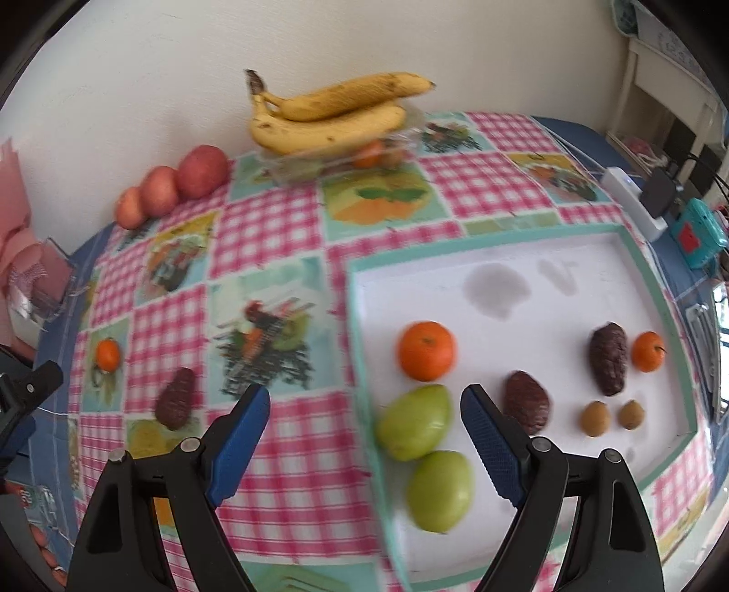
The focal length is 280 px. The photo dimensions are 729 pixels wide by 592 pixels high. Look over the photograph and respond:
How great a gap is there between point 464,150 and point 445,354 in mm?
282

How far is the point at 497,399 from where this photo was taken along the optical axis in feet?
0.553

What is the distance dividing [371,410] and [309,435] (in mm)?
54

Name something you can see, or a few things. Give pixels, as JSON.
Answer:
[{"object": "white power strip", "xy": [630, 200]}, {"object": "small teal box", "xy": [700, 234]}, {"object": "black adapter", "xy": [660, 191]}, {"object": "tray", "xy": [638, 254]}]

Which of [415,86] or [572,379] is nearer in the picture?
[572,379]

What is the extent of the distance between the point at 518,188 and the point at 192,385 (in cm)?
36.9

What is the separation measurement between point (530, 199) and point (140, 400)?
0.446 meters

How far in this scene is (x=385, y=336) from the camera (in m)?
0.200

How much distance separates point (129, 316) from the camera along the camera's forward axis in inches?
9.74

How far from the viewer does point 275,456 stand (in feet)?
0.569

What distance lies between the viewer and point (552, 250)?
210mm

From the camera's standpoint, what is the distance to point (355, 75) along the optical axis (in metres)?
0.288

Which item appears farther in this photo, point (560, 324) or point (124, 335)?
point (124, 335)

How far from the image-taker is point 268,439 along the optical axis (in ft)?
0.589

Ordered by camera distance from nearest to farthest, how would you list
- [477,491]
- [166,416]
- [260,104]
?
[477,491], [166,416], [260,104]

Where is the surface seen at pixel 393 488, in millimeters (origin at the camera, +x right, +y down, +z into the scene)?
(19, 111, 152)

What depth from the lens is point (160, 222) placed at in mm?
321

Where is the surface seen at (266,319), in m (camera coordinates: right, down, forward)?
(-0.080, 0.006, 0.222)
